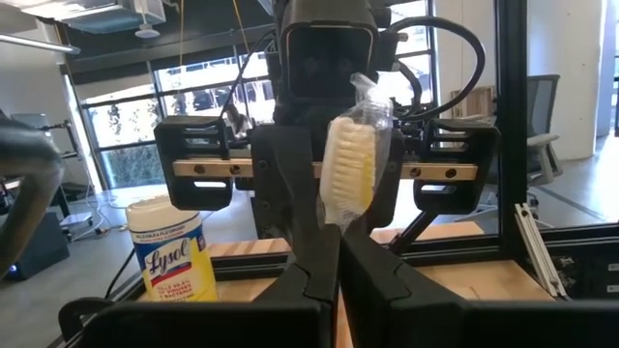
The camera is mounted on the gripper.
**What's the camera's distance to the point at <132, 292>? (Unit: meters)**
0.621

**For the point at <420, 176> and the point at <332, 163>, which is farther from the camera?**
point at <420, 176>

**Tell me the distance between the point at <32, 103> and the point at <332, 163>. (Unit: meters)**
5.940

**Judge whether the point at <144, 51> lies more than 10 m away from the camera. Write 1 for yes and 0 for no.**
0

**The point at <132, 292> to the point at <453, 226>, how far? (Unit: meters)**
0.700

